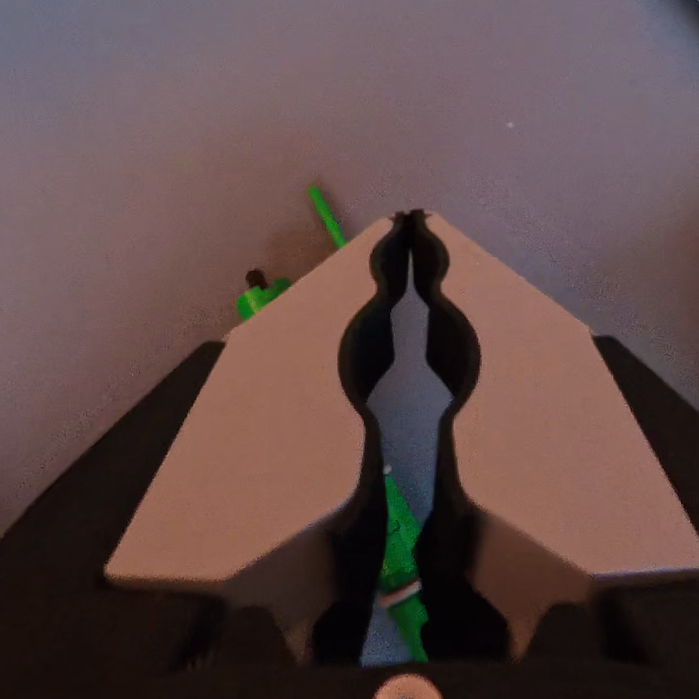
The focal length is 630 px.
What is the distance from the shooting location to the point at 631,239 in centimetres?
17.6

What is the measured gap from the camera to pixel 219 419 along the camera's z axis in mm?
87

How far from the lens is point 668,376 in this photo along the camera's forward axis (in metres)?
0.169

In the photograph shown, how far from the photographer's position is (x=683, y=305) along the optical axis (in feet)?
0.562

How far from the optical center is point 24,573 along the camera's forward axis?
0.237 feet

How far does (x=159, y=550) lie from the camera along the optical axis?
0.072 m

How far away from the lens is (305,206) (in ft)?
0.617

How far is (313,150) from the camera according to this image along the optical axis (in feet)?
0.625
